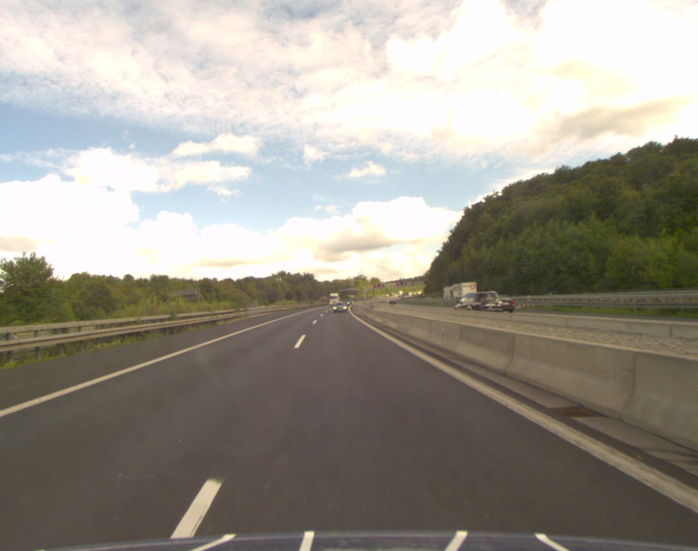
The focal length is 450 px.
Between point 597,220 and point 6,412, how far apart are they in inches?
3477

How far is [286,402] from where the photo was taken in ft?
24.3

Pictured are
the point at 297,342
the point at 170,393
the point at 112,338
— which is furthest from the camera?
the point at 112,338

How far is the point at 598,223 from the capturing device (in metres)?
81.1

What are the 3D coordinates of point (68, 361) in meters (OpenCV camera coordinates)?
(-9.27, 2.82, 13.82)

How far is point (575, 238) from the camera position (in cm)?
8235

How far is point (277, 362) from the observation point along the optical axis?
12.5 meters

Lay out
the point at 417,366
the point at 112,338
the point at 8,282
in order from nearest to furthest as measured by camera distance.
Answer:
the point at 417,366 → the point at 112,338 → the point at 8,282

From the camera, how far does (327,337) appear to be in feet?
67.0

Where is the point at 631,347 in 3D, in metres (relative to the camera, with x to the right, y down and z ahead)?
(4.97, 1.33, 8.48)

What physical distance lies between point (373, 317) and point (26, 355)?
84.7ft

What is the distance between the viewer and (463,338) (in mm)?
12408

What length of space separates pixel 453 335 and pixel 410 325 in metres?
6.65

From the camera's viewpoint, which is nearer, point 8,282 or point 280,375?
point 280,375

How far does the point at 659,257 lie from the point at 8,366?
75765mm

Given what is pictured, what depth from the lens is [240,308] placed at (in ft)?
152

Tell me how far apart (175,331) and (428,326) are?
17.4 metres

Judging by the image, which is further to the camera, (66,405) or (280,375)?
(280,375)

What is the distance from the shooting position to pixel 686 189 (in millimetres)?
77841

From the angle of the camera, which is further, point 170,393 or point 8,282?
point 8,282

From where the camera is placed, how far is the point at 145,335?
2166cm

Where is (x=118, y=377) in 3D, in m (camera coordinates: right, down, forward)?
(-5.57, 2.46, 10.17)

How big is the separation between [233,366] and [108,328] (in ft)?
40.0
